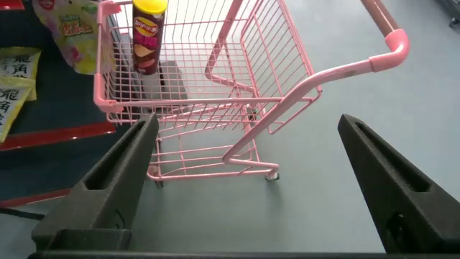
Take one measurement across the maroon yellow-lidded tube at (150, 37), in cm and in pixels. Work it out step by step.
True span ≈ 6.3 cm
Endpoints: (133, 37), (162, 37)
Apparent span = 162 - 133 = 29 px
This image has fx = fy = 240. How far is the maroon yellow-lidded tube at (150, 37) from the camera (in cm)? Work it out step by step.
Depth = focal length · true span / apparent span = 240 · 6.3 / 29 = 52.1 cm
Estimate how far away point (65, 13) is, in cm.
60.4
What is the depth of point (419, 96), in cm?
164.3
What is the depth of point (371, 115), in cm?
150.9
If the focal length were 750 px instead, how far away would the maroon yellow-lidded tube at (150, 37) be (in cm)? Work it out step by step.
Depth = focal length · true span / apparent span = 750 · 6.3 / 29 = 162.9 cm
